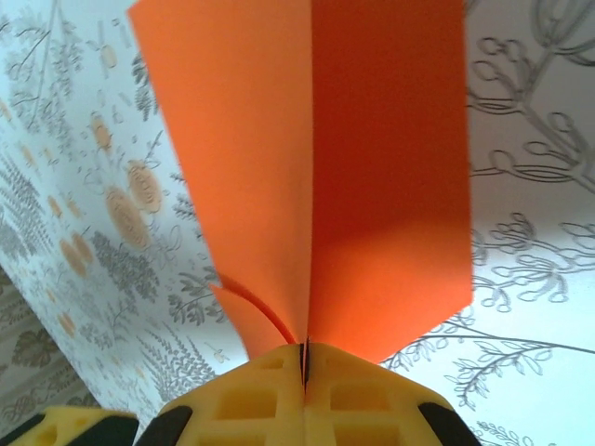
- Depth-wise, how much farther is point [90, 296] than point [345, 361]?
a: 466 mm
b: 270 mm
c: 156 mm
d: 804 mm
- b: 270 mm
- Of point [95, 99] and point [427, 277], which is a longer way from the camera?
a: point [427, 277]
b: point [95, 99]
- b: point [95, 99]
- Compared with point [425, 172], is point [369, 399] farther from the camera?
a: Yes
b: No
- b: No
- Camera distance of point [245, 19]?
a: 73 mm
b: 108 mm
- b: 108 mm
